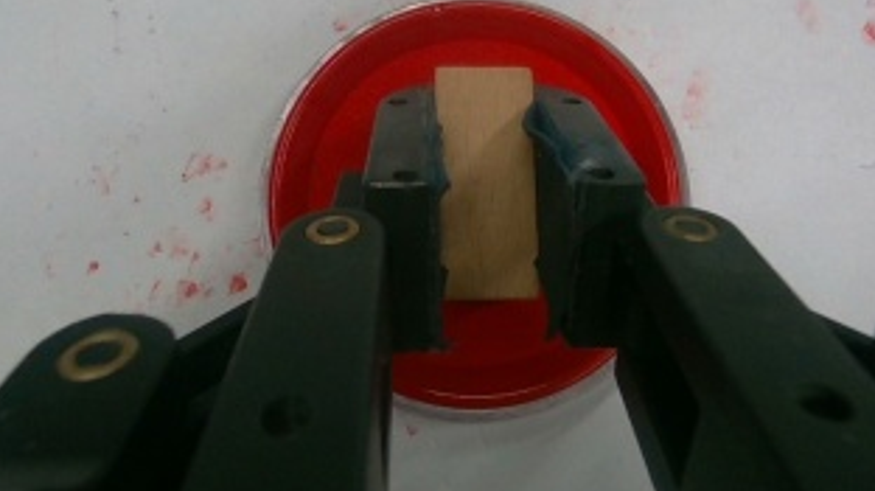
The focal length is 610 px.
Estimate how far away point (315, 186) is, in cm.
11.4
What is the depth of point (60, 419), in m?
0.053
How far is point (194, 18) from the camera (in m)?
0.133
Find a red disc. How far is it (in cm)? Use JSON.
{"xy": [500, 368], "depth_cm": 10.8}
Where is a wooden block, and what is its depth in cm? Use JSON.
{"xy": [483, 93], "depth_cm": 10.5}
